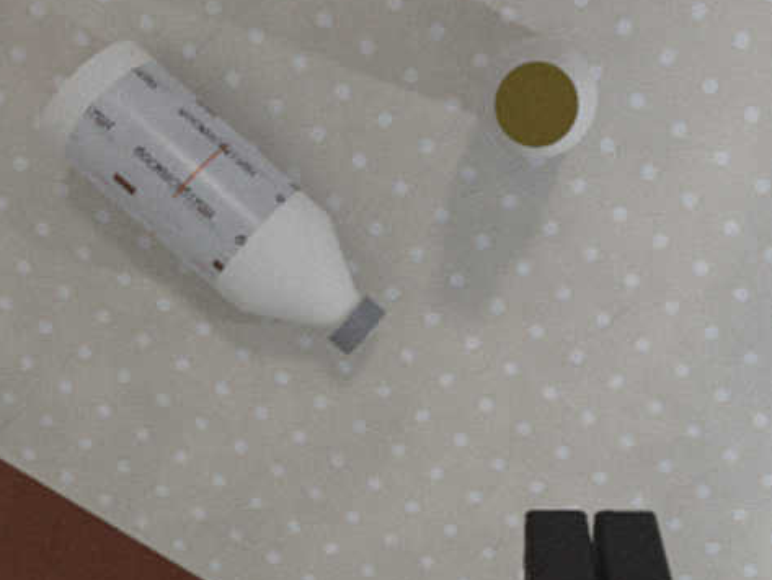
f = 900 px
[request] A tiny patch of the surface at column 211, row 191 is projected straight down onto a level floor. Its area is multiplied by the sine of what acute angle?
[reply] 66°
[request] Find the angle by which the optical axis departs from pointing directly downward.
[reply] 18°
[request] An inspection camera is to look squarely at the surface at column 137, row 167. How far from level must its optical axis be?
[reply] 89°
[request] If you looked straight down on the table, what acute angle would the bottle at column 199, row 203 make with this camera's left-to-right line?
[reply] 41°
